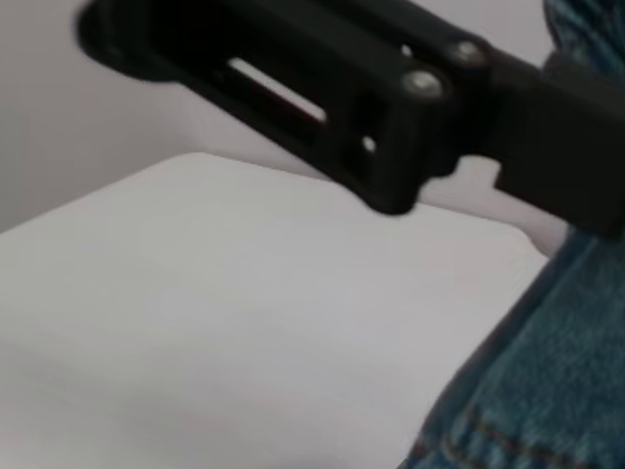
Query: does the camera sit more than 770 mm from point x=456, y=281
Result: No
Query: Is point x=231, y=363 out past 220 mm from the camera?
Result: Yes
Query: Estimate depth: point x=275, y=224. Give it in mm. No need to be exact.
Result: 701 mm
